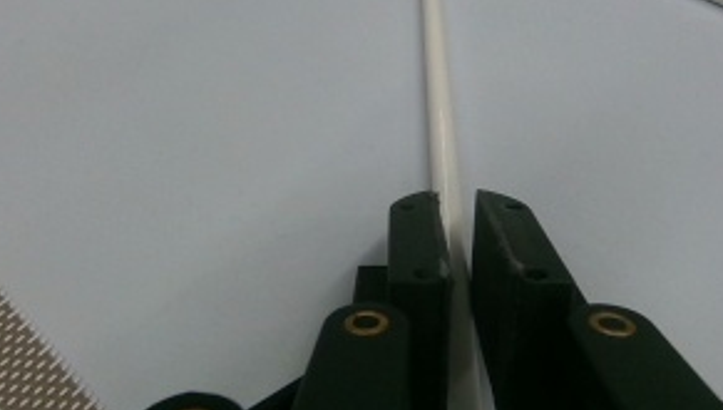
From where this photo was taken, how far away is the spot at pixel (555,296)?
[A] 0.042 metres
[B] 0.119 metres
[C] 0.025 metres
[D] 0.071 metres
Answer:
[D]
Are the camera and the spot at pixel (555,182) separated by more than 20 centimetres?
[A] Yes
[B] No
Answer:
[B]
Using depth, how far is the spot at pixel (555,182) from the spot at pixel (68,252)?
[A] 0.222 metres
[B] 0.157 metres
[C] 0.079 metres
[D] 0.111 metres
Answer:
[D]
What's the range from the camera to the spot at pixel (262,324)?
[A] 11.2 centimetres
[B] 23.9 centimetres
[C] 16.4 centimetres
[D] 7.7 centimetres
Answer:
[A]
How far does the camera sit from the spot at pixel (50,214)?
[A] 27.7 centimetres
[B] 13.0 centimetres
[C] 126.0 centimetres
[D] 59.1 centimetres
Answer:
[B]
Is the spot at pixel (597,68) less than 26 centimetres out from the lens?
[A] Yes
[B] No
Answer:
[A]
